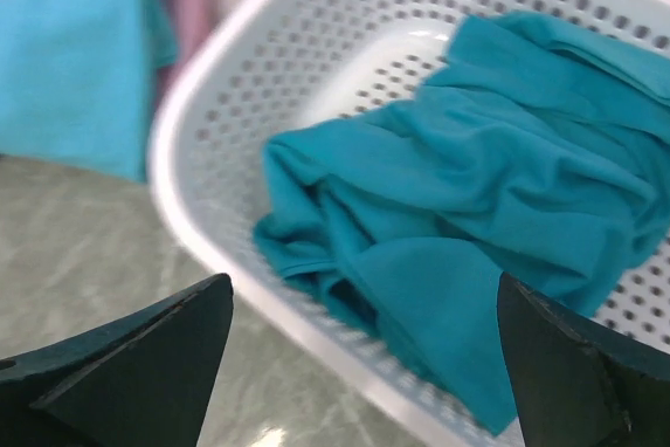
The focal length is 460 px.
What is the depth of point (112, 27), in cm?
25.2
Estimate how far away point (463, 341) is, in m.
0.221
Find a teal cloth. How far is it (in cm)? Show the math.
Pixel: (541, 160)
Edges: (350, 323), (615, 41)
Size in the image = √((615 − 350)² + (323 − 41)²) = 387 px
Actual size ≈ 20.8 cm
Depth = focal length × actual size / size in the image = 460 × 20.8 / 387 = 24.7 cm
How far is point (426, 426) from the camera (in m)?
0.174
